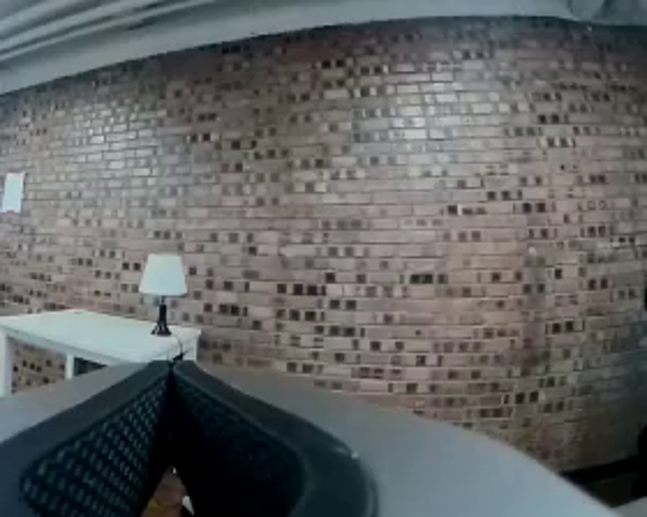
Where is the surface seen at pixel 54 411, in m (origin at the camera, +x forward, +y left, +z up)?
(0.060, 0.054, -0.038)

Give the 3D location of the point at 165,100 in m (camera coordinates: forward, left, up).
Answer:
(1.707, 0.859, 0.912)

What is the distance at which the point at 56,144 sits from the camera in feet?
5.57

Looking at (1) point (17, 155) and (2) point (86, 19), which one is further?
(1) point (17, 155)

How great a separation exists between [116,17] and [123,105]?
0.56 meters

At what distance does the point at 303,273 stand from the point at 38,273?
163.8 cm

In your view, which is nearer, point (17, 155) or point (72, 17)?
point (72, 17)

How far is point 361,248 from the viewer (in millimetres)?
1690

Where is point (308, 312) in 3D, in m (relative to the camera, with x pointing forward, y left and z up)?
(1.686, 0.064, -0.252)

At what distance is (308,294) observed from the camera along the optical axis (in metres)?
1.69

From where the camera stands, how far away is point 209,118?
1702mm

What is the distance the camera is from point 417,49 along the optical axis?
1.71 metres

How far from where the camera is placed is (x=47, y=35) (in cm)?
144.1

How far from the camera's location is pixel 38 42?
144.4 cm

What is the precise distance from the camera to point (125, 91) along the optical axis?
1.71 m

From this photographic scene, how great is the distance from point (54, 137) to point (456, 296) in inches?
98.73

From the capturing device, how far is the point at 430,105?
5.594ft

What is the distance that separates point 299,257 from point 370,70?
1.02m

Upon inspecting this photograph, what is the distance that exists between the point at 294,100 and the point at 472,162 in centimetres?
91.8

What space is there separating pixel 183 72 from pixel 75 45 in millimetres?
1005
